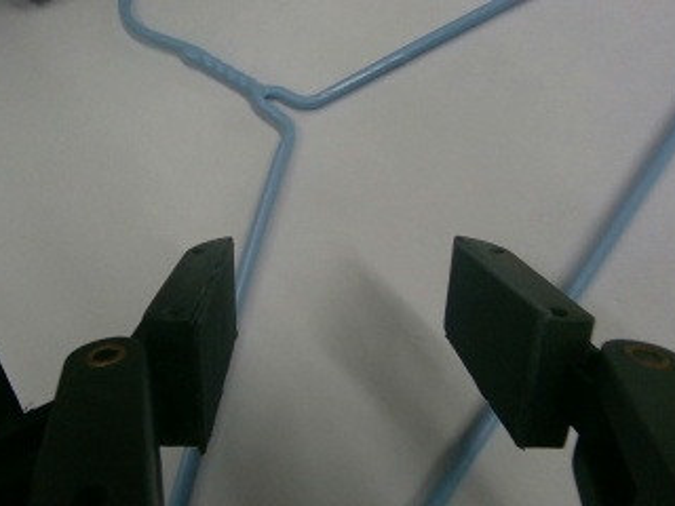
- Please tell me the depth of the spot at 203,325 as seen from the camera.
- about 0.070 metres
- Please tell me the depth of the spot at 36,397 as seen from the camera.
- about 0.132 metres
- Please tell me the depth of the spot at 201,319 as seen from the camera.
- about 0.070 metres
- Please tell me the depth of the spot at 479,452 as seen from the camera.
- about 0.126 metres
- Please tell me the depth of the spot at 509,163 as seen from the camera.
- about 0.150 metres
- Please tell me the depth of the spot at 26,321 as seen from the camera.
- about 0.139 metres
